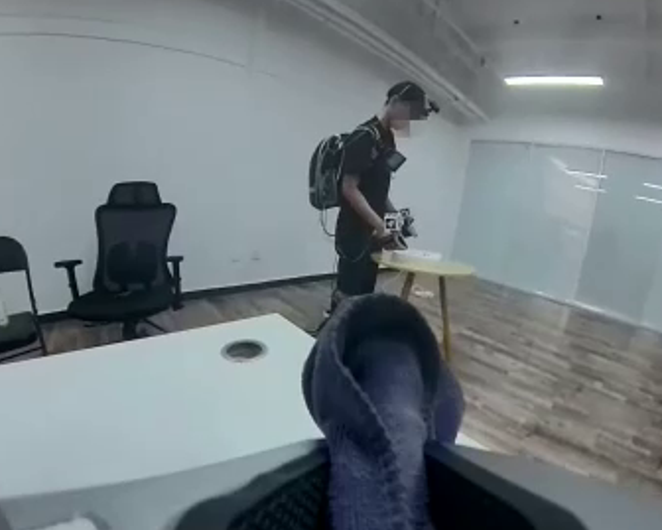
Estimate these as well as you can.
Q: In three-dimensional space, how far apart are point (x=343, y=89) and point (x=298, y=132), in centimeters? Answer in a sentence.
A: distance from point (x=343, y=89) to point (x=298, y=132) is roughly 71.9 cm
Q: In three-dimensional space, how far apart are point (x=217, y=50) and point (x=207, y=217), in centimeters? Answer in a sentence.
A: distance from point (x=217, y=50) to point (x=207, y=217) is roughly 134.4 cm
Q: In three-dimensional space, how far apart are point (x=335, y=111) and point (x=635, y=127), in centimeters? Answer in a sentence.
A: distance from point (x=335, y=111) to point (x=635, y=127) is roughly 358.0 cm
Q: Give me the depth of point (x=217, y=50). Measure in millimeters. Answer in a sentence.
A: In camera coordinates, point (x=217, y=50) has a depth of 2149 mm.
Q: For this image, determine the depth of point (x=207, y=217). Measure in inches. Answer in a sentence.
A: Point (x=207, y=217) is at a depth of 97.8 in.
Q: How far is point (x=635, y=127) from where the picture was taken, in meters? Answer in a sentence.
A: Point (x=635, y=127) is at a depth of 2.374 m.
